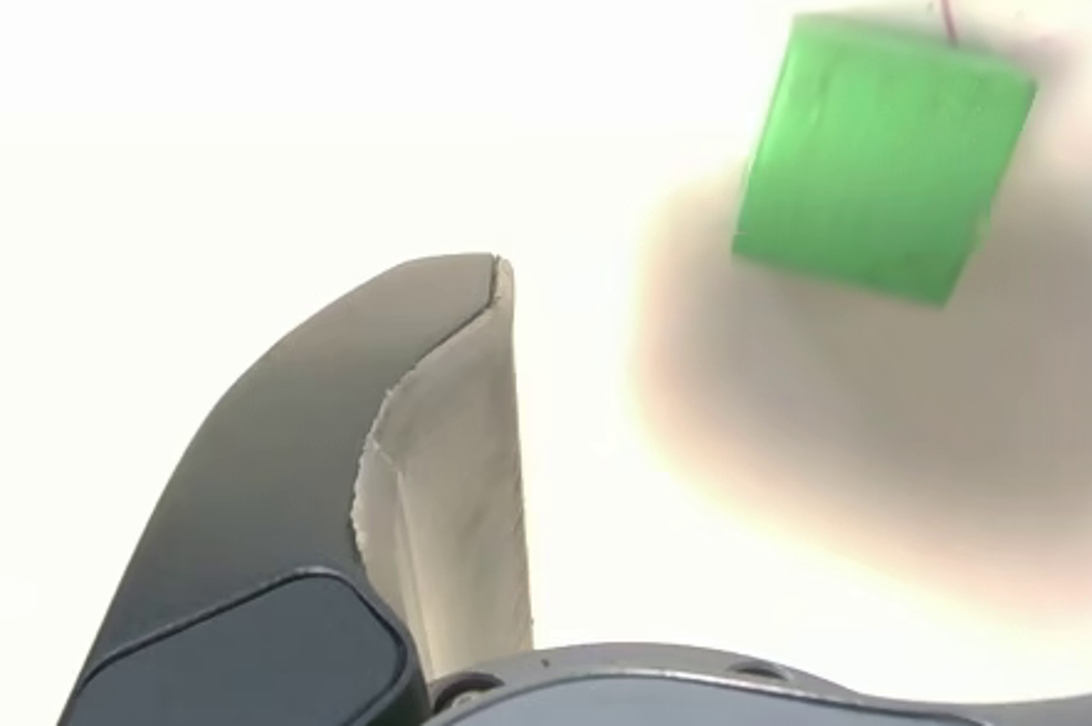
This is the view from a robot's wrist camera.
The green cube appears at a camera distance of 16 cm.
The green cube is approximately 4 cm in width.
